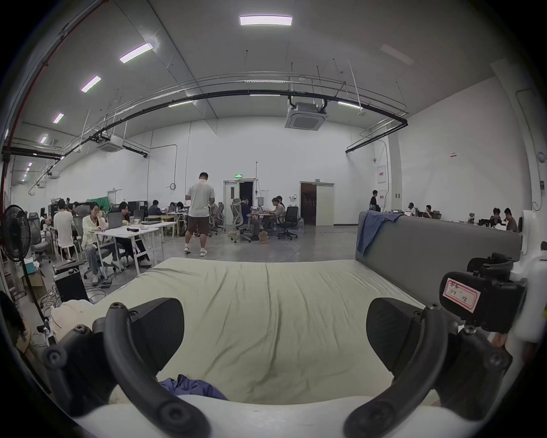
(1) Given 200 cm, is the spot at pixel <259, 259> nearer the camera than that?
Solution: no
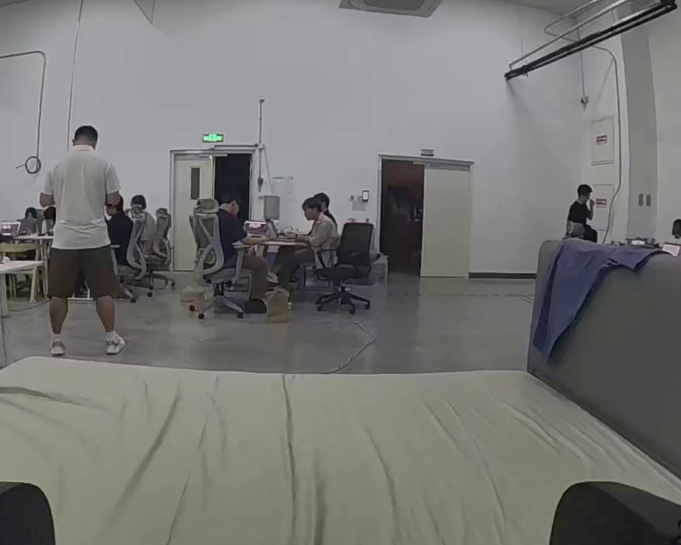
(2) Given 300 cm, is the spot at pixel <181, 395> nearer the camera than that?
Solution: yes
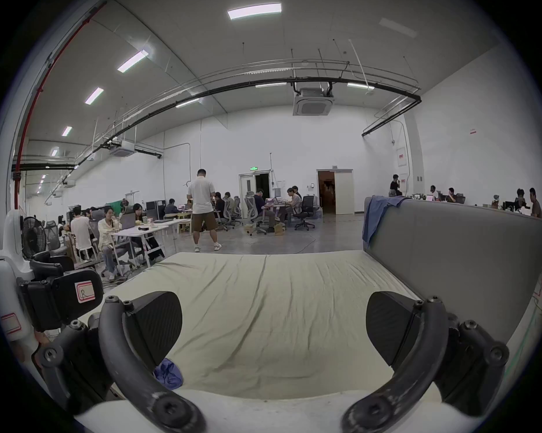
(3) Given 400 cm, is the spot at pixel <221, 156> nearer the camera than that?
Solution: no
